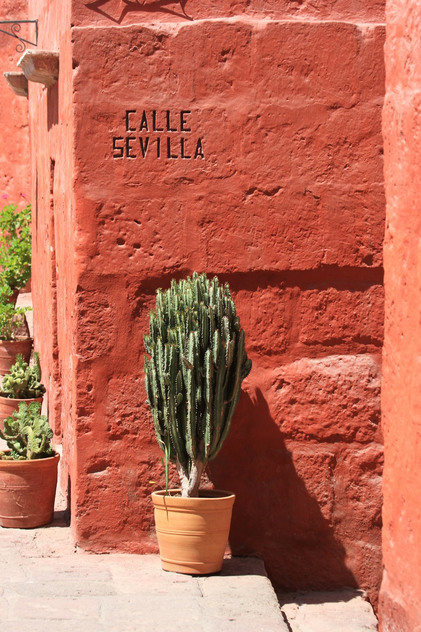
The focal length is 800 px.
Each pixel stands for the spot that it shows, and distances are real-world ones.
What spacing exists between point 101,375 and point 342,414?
1302 mm

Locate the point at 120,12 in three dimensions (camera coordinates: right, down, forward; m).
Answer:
(-0.47, -1.59, 4.20)

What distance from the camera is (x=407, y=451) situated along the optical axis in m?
3.80

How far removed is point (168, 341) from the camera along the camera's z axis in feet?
12.5

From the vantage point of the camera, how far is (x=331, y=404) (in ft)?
14.2

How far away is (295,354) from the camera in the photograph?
4.33 meters

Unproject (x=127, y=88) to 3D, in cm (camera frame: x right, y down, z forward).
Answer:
(-43, -118, 418)

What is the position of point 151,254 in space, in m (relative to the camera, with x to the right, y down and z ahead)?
(-0.31, -0.32, 4.20)

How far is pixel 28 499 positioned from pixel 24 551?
15.5 inches

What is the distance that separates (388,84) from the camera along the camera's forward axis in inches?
165

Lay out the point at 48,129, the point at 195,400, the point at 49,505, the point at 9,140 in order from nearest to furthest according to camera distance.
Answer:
the point at 195,400
the point at 49,505
the point at 48,129
the point at 9,140

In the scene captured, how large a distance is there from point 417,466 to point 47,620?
68.0 inches

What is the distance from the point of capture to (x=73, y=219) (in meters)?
4.20

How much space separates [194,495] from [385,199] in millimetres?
1839

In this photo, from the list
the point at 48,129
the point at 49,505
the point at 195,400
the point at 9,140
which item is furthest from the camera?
the point at 9,140

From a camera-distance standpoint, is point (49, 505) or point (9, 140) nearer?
point (49, 505)

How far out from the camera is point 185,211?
4227 millimetres

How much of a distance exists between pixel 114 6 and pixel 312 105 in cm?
115

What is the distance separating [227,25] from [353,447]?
2334 millimetres

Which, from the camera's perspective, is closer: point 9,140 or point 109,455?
point 109,455

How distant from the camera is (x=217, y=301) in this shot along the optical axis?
12.5ft

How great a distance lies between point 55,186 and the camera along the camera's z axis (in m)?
5.66

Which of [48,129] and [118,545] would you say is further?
[48,129]
